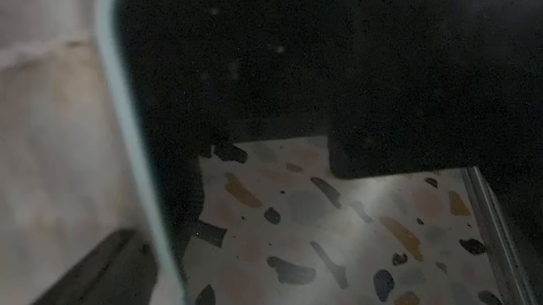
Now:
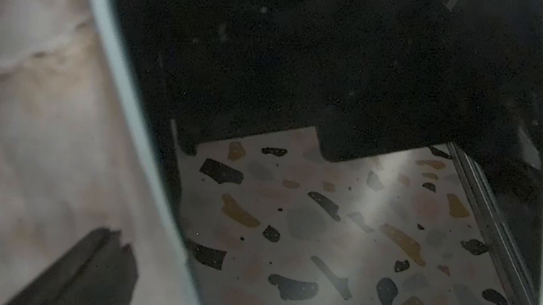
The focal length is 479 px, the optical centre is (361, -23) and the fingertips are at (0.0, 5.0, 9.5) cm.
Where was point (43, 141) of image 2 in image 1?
[71, 134]
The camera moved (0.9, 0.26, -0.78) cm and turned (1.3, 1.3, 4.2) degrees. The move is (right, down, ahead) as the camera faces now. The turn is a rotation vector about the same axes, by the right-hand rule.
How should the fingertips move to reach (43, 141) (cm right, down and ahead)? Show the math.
Same point in image 1: (71, 134)
Lens distortion: small
Without the rotation = (71, 134) rotated by (-1.3, -1.3, -4.2) degrees = (66, 170)
Disparity in y = 170 - 141 = 29 px
Pixels from centre = 170 - (-23) = 193 px
Depth = (focal length * move down - pixels from centre * move ahead) / disparity = (479 * 0.26 - 193 * (-0.78)) / 29 = (124.54 - (-150.54)) / 29 = 275.08 / 29 = 9.5 cm
Right of the camera: about -6.3 cm
Down from the camera: about 3.1 cm
Offset = (right, down, depth) - fingertips = (-6.3, 3.1, 9.5) - (0.0, 5.0, 9.5) = (-6.3, -1.9, 0.0) cm
Is that point where the fingertips would close? no
